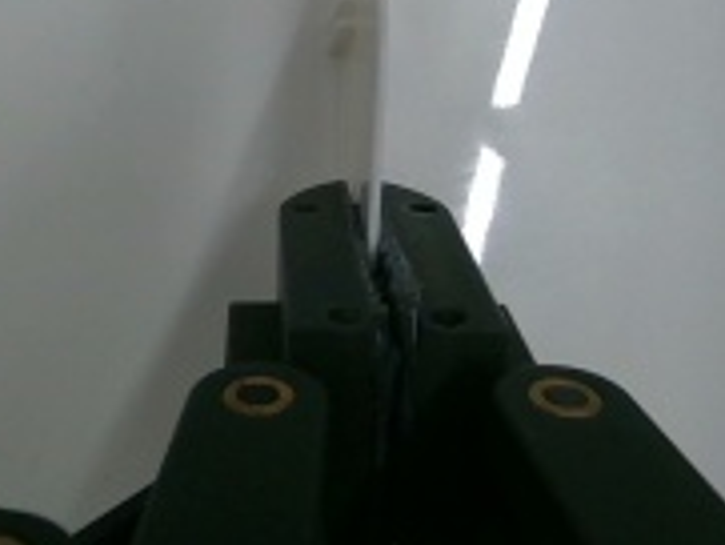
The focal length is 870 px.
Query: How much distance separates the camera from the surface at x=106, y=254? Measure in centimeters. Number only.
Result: 17.4
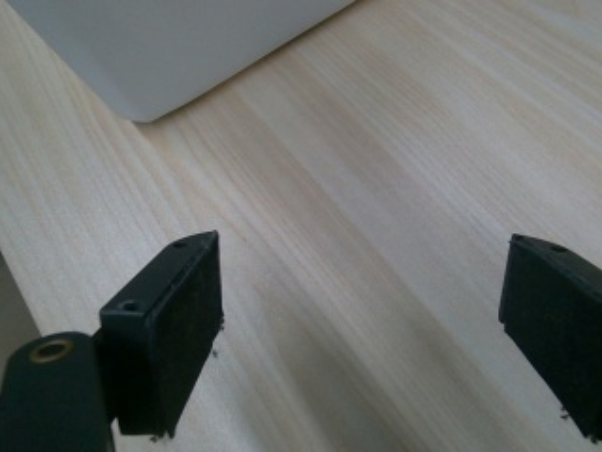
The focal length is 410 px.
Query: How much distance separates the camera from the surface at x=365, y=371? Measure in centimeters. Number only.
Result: 12.4
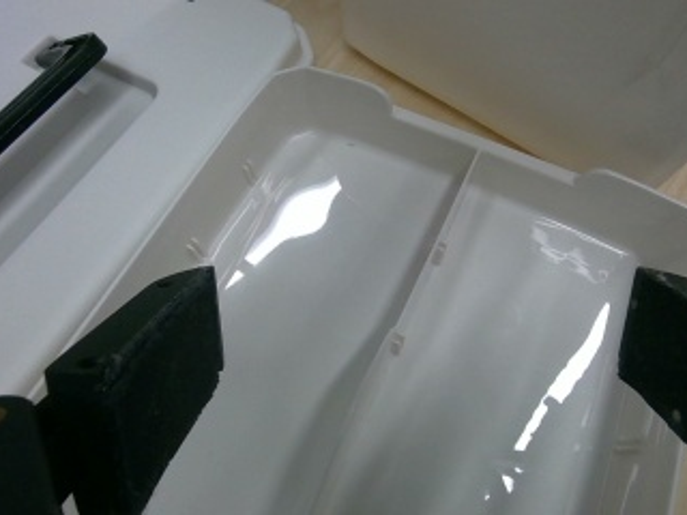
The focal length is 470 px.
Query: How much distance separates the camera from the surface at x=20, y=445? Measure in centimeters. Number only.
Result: 5.8
